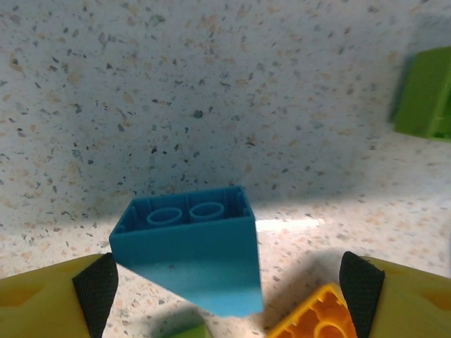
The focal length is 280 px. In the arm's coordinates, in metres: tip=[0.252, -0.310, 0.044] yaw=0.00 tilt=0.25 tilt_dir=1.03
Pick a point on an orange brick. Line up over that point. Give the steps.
Orange brick: at (315, 319)
Spot straight below the gripper: (229, 269)
Error right in the picture ≈ 0.042 m
Error up in the picture ≈ -0.041 m
Picture right, in the arm's axes = (cos(yaw), sin(yaw)) = (cos(0.00), sin(0.00)) = (1.000, 0.000)
Picture up, in the arm's axes = (-sin(yaw), cos(yaw)) = (0.000, 1.000)
Move = error right × picture right + error up × picture up = 0.042 × (1.000, 0.000) + (-0.041) × (0.000, 1.000) = (0.042, -0.041) m
Goal = tip + move = (0.252, -0.310) + (0.042, -0.041) = (0.294, -0.351) m
Length of the move = √(0.042² + (-0.041)²) = 0.059 m
Lined up to begin with (within 0.02 m)? 0.059 ≥ 0.02, so no
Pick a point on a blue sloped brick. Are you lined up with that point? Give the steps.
Blue sloped brick: at (189, 249)
Spot straight below the gripper: (229, 269)
Error right in the picture ≈ -0.013 m
Error up in the picture ≈ 0.009 m
Picture right, in the arm's axes = (cos(yaw), sin(yaw)) = (cos(0.00), sin(0.00)) = (1.000, 0.000)
Picture up, in the arm's axes = (-sin(yaw), cos(yaw)) = (0.000, 1.000)
Move = error right × picture right + error up × picture up = -0.013 × (1.000, 0.000) + 0.009 × (0.000, 1.000) = (-0.013, 0.009) m
Goal = tip + move = (0.252, -0.310) + (-0.013, 0.009) = (0.239, -0.301) m
Length of the move = √((-0.013)² + 0.009²) = 0.016 m
Lined up (within 0.02 m)? 0.016 < 0.02, so yes
